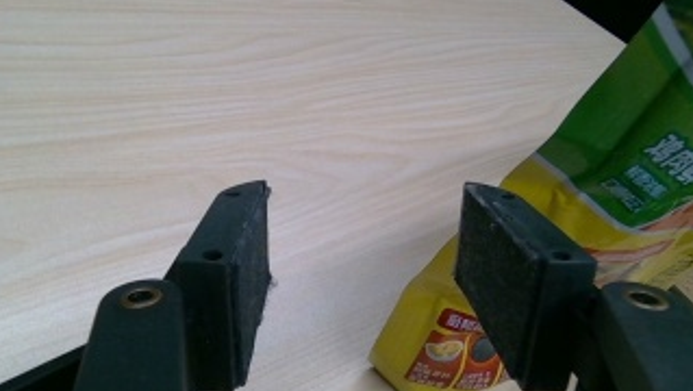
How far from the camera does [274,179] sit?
9.22 inches

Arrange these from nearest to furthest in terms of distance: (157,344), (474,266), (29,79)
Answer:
(157,344) → (474,266) → (29,79)

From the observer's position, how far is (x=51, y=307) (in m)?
0.154

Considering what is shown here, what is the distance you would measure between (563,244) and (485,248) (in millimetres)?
18

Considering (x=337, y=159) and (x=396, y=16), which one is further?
(x=396, y=16)

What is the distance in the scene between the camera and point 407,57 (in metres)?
0.385

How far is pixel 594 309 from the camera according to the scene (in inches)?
2.92

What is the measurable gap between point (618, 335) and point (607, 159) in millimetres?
42

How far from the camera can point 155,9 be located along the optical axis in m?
0.309

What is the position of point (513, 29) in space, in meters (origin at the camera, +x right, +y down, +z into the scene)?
(0.182, -0.180, 0.527)

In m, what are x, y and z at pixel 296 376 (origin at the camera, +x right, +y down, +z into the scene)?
(-0.018, 0.066, 0.166)

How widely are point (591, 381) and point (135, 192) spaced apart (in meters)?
0.184

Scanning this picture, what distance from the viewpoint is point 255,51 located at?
314 millimetres

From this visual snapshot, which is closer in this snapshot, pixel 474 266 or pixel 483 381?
pixel 474 266

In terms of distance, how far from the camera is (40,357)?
0.467 ft

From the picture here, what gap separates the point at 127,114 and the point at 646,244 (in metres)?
0.223

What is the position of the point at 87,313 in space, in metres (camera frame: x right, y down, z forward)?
(-0.089, 0.041, 0.157)

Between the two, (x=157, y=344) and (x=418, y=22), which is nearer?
(x=157, y=344)

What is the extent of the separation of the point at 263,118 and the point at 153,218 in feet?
0.314

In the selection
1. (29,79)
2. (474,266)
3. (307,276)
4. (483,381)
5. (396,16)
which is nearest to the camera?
(474,266)

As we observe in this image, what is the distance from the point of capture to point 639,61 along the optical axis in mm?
84

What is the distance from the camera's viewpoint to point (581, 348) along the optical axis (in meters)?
0.075

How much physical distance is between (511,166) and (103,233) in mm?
250
